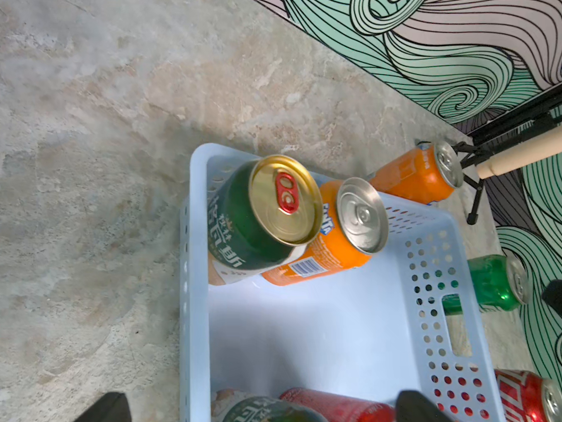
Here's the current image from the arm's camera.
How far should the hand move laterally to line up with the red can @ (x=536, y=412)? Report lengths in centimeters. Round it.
right: 29 cm
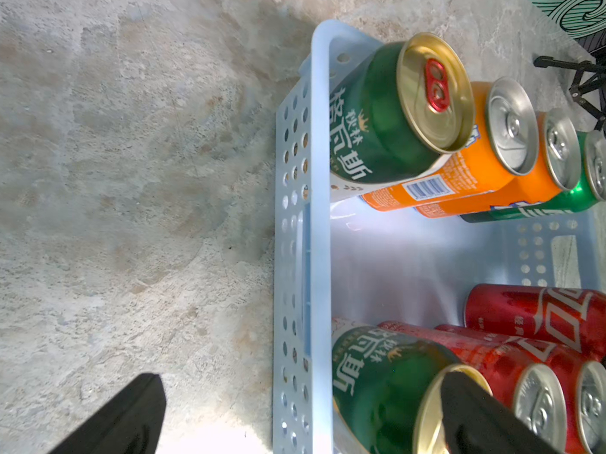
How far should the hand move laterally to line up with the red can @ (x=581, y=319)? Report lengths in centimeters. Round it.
right: 22 cm
